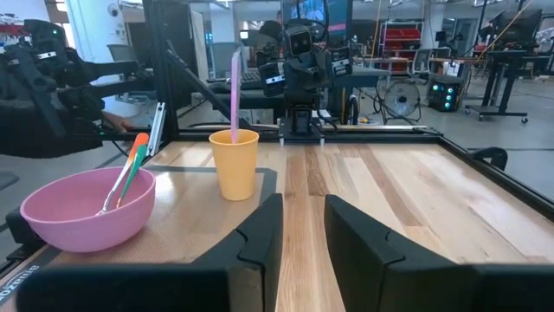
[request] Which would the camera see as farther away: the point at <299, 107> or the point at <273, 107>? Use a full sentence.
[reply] Ranking the point at <299, 107> and the point at <273, 107> by depth, the farther comes out as the point at <273, 107>.
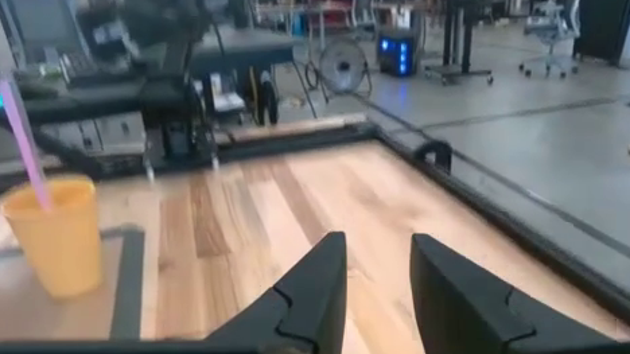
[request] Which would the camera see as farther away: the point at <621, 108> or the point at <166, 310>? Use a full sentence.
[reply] Ranking the point at <621, 108> and the point at <166, 310> by depth, the farther comes out as the point at <621, 108>.
